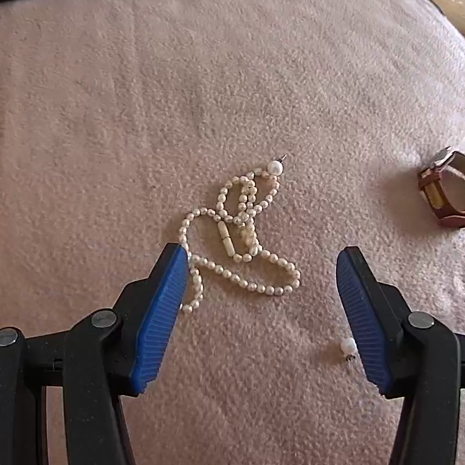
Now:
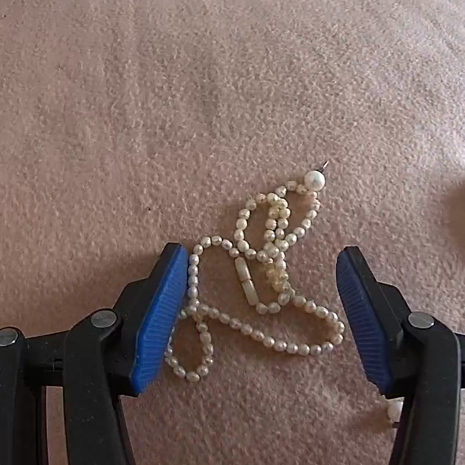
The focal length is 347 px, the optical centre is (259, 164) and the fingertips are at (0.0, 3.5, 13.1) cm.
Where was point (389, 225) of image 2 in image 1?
[334, 202]
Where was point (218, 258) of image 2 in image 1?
[205, 222]
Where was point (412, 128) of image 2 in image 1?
[355, 131]
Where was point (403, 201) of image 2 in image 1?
[346, 185]
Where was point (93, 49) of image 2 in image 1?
[104, 70]
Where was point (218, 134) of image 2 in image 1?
[203, 136]
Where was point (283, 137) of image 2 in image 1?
[252, 138]
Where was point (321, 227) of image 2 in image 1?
[280, 202]
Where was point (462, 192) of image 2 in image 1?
[398, 180]
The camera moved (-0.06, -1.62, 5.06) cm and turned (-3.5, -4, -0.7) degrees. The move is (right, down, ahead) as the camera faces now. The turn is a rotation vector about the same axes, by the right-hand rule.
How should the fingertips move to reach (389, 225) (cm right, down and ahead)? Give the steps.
Match in image 1: (334, 202)
Lens distortion: small
Corrected for the turn = (334, 202) rotated by (3.5, 4, 0.7) degrees = (359, 182)
Disparity in y = 182 − 225 = -43 px
Pixels from centre = 182 − 164 = 18 px
Depth = (focal length × move down − pixels from centre × move ahead) / disparity = (347 × (-1.62) − 18 × 5.06) / (-43) = (-562.14 − 91.08) / (-43) = -653.22 / (-43) = 15.2 cm
Right of the camera ≈ 6.0 cm
Down from the camera ≈ 2.8 cm
Offset = (right, down, depth) − fingertips = (6.0, 2.8, 15.2) − (0.0, 3.5, 13.1) = (6.0, -0.7, 2.1) cm
Between the fingers? no
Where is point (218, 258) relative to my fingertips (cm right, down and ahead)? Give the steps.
Match in image 1: (205, 222)
Lens distortion: small
Corrected for the turn = (205, 222) rotated by (3.5, 4, 0.7) degrees = (229, 200)
Disparity in y = 200 − 258 = -58 px
Pixels from centre = 200 − 164 = 36 px
Depth = (focal length × move down − pixels from centre × move ahead) / disparity = (347 × (-1.62) − 36 × 5.06) / (-58) = (-562.14 − 182.16) / (-58) = -744.3 / (-58) = 12.8 cm
Right of the camera ≈ -1.6 cm
Down from the camera ≈ 3.6 cm
Offset = (right, down, depth) − fingertips = (-1.6, 3.6, 12.8) − (0.0, 3.5, 13.1) = (-1.6, 0.1, -0.3) cm
Between the fingers? yes
